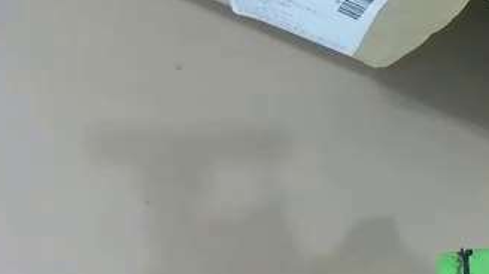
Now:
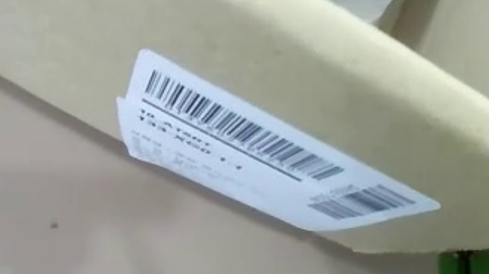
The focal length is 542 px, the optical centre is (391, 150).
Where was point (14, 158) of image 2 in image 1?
[148, 24]
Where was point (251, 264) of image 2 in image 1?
[322, 91]
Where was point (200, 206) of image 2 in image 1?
[284, 49]
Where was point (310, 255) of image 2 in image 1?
[368, 85]
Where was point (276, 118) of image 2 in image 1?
out of view
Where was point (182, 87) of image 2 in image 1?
out of view
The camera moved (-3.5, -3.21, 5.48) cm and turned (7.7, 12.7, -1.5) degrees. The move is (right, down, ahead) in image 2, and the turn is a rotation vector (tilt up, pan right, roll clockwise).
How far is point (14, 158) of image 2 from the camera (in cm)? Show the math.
In image 1: (148, 24)
Lens distortion: too large to triangulate
Estimated depth ≈ 13.1 cm
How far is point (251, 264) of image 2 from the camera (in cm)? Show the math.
In image 1: (322, 91)
Lens distortion: too large to triangulate
Estimated depth ≈ 16.3 cm
